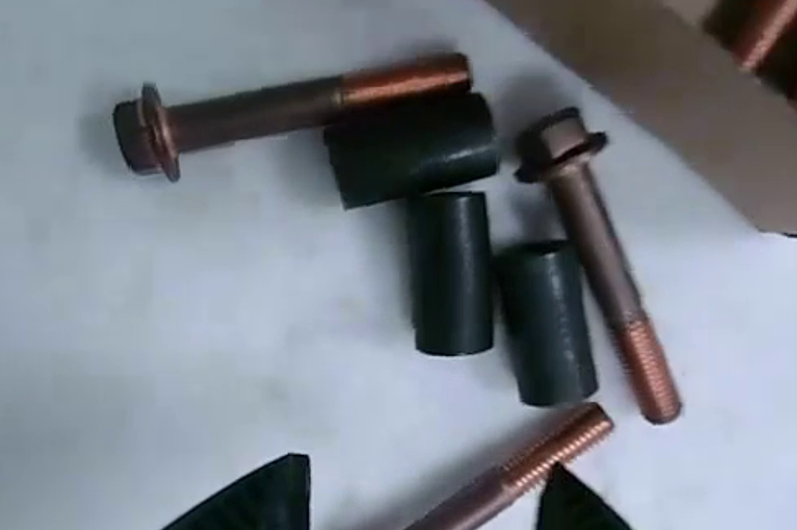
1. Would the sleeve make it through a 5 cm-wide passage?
yes
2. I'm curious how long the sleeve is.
It comes to about 3 cm.
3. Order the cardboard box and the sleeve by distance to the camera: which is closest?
The cardboard box.
